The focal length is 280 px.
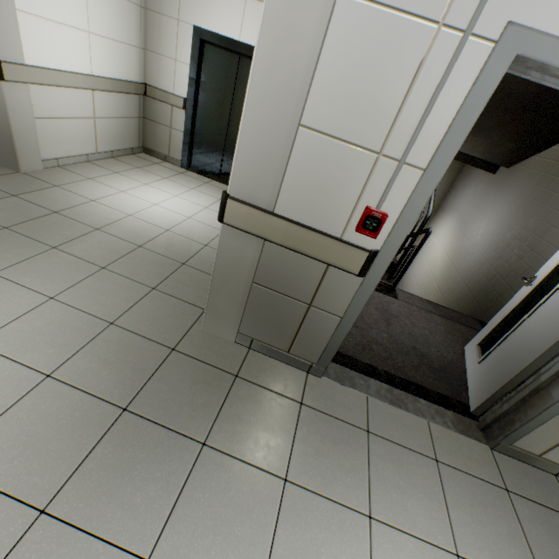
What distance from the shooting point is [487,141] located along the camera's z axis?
4344 millimetres

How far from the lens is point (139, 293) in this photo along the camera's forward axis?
7.85ft

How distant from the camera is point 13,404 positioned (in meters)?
1.48

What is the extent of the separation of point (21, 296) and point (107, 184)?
7.83ft

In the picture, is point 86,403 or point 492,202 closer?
point 86,403

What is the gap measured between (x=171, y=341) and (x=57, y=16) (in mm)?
4039

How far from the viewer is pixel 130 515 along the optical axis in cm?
127

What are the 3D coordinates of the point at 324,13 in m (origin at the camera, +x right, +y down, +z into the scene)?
(0.19, -1.10, 1.16)

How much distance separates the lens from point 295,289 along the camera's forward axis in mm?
1888

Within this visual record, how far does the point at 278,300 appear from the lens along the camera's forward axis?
6.46 feet

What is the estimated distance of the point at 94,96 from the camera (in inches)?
158

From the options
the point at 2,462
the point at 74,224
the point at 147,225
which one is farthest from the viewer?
the point at 147,225

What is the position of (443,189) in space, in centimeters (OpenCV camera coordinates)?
(401, -219, 684)

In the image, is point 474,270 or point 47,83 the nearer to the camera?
point 47,83

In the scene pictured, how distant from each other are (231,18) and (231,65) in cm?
55

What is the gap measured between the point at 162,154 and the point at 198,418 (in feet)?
16.9

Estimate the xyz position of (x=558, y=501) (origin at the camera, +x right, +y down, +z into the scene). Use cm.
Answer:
(194, 155, 195)

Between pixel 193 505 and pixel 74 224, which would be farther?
pixel 74 224

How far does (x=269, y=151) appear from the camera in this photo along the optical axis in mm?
1473

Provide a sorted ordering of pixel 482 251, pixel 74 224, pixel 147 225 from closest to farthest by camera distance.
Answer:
pixel 74 224, pixel 147 225, pixel 482 251

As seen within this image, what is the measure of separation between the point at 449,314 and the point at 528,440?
6.05 feet

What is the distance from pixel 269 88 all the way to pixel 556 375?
2.50 m

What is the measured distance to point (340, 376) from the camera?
7.53ft
